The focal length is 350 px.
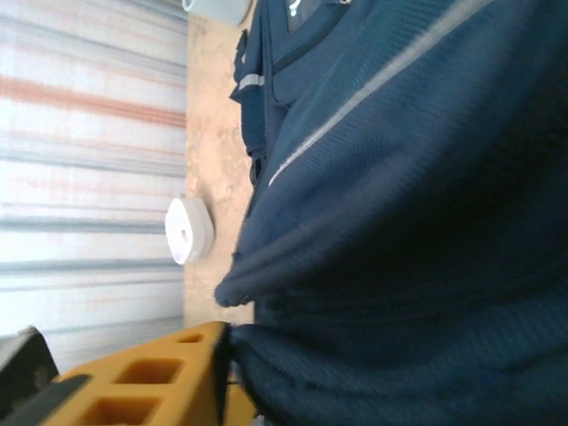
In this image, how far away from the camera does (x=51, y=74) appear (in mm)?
607

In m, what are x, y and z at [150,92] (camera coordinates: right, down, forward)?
(-0.274, -0.242, 0.699)

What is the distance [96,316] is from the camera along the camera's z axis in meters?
0.625

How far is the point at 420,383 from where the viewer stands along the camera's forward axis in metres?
0.063

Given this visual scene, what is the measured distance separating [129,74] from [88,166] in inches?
7.86

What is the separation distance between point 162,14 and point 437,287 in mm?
828

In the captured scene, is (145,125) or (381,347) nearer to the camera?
(381,347)

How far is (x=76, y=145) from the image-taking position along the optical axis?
0.623 m

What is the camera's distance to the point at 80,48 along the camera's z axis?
2.079ft

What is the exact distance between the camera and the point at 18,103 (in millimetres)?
579

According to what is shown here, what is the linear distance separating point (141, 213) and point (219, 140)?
10.27 inches

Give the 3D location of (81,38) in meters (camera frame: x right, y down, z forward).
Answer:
(-0.379, -0.322, 0.636)

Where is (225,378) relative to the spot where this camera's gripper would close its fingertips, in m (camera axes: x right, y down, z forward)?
(-0.014, -0.001, -0.021)

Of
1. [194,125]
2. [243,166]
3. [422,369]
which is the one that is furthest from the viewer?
[194,125]

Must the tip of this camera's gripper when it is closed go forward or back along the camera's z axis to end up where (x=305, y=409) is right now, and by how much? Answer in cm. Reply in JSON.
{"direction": "back", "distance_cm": 3.3}

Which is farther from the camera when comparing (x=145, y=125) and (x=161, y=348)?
(x=145, y=125)

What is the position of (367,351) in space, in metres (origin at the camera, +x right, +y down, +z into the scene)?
(0.018, 0.030, 0.074)

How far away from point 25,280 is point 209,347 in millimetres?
656

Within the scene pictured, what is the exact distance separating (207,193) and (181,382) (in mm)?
514

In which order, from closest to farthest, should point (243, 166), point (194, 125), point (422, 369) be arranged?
point (422, 369), point (243, 166), point (194, 125)

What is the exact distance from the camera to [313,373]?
6.4 centimetres

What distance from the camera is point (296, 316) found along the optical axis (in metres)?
0.084

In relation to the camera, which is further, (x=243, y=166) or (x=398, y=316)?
(x=243, y=166)

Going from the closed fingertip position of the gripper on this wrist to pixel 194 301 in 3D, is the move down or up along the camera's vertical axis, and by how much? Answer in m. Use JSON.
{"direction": "down", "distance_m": 0.117}

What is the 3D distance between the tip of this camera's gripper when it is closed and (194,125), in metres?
0.595

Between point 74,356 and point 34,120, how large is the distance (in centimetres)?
41.7

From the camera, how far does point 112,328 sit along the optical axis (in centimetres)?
63.8
